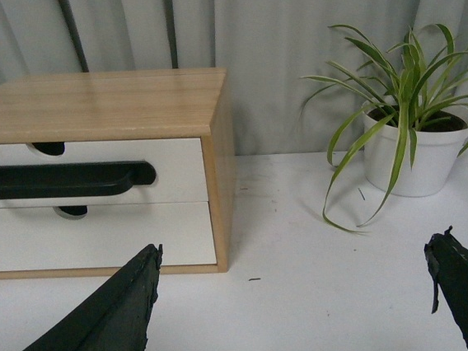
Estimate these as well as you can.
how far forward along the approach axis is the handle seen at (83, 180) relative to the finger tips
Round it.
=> roughly 21 cm
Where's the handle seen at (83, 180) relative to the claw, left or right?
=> left
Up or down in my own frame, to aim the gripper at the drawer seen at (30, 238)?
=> down
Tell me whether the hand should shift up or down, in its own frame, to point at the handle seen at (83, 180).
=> down
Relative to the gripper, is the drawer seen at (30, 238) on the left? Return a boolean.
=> true
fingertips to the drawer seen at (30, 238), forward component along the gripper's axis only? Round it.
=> roughly 23 cm
